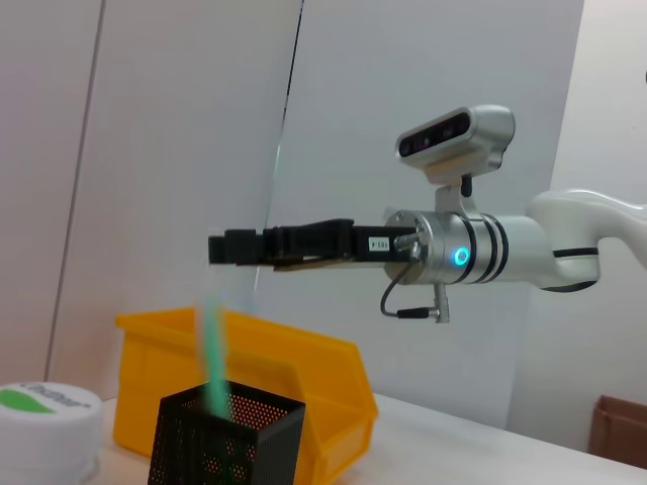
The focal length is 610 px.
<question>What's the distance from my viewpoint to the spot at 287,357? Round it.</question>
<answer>63 centimeters</answer>
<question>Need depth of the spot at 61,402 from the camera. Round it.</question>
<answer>16 centimeters</answer>
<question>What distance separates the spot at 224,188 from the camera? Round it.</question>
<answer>84 centimeters</answer>
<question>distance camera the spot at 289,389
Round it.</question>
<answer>48 centimeters</answer>
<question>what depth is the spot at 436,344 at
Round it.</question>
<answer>90 centimeters</answer>
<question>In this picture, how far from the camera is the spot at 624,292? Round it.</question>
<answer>274 centimeters</answer>
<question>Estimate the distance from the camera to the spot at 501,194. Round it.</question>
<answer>88 centimeters</answer>
